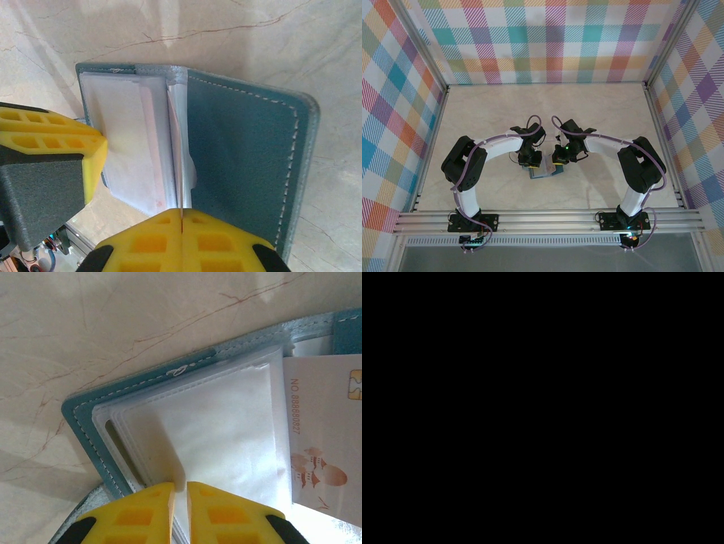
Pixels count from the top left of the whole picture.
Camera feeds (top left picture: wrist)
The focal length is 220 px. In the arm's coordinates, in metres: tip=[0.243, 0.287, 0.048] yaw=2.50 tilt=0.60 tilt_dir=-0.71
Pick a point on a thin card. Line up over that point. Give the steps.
Thin card: at (181, 192)
Going straight down, the gripper lands at: (214, 184)
Error right in the picture ≈ -0.019 m
Error up in the picture ≈ -0.012 m
Picture right, in the arm's axes = (cos(yaw), sin(yaw)) = (cos(2.50), sin(2.50)) = (-0.801, 0.598)
Picture up, in the arm's axes = (-sin(yaw), cos(yaw)) = (-0.598, -0.801)
Move = error right × picture right + error up × picture up = -0.019 × (-0.801, 0.598) + (-0.012) × (-0.598, -0.801) = (0.022, -0.002) m
Goal = tip + move = (0.243, 0.287) + (0.022, -0.002) = (0.265, 0.285) m
Distance to move = √(0.022² + (-0.002)²) = 0.022 m
Lined up before moving (within 0.02 m)? 0.022 ≥ 0.02, so no
